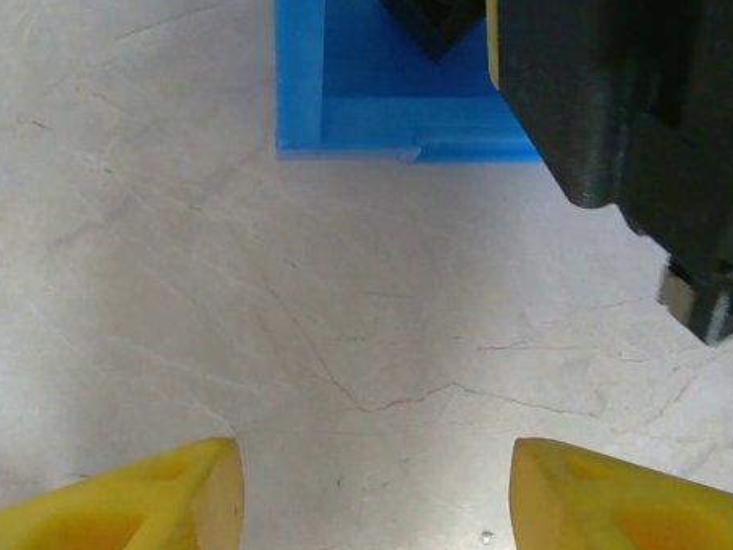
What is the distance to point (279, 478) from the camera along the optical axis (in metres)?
0.24

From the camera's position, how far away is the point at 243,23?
22.4 centimetres

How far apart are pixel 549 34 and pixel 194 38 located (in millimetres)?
152

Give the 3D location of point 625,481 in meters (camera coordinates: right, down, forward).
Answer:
(0.030, 0.024, 0.076)

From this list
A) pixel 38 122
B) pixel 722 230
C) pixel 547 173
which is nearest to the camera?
pixel 722 230

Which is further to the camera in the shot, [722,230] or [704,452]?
[704,452]

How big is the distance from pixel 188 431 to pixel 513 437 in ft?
0.40

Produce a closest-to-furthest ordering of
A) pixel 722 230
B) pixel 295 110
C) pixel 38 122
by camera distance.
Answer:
pixel 722 230 → pixel 295 110 → pixel 38 122

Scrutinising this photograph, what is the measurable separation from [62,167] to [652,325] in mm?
230

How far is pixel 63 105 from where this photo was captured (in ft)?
0.71

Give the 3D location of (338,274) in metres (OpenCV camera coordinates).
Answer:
(-0.010, 0.000, 0.235)

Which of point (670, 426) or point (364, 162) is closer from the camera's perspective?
point (364, 162)

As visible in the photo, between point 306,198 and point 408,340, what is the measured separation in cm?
6.5

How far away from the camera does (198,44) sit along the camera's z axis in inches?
8.76

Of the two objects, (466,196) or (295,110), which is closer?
(295,110)

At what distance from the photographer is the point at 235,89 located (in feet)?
0.74

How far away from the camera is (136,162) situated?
222 mm

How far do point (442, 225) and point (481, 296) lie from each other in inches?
1.22

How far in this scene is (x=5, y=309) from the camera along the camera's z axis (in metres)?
0.22

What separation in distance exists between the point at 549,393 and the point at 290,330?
4.05 inches

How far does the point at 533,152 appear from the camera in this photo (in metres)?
0.21

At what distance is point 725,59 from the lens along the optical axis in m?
0.07

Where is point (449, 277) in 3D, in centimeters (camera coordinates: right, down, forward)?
(3.1, 0.1, 24.0)
